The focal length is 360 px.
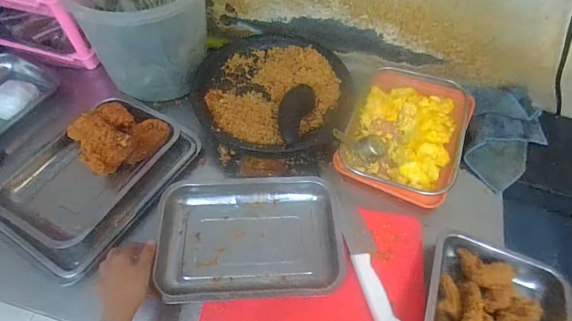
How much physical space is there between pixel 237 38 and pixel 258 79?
0.16m

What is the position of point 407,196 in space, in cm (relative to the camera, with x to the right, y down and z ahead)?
(22.4, 6.6, 65.6)

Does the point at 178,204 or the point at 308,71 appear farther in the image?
the point at 308,71

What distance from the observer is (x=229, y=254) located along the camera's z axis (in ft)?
2.00

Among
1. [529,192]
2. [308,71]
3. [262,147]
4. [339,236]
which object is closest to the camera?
[339,236]

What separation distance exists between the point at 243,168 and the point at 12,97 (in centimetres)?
51.5

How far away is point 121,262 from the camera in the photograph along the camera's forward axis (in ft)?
1.67

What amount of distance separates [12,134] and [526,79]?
1.06 m

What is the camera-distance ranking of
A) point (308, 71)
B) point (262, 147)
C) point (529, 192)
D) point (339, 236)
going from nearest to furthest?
point (339, 236) → point (262, 147) → point (308, 71) → point (529, 192)

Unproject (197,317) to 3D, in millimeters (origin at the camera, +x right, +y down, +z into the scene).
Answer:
(-136, 243, 551)

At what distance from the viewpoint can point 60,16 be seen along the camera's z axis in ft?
2.36

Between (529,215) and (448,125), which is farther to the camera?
(529,215)

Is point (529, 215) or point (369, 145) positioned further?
point (529, 215)

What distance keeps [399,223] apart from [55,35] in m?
0.87

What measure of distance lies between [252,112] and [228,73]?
13.0cm

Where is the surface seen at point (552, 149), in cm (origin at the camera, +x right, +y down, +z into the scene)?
(81.1, -3.3, 108.3)

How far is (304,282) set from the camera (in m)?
0.58

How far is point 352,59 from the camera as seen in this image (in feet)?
2.67

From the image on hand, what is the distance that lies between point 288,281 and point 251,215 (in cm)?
13.2

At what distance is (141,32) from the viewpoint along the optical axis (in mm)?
653

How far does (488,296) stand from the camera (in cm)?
54.7

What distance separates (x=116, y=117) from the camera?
709 mm

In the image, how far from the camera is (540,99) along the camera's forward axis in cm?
74.5
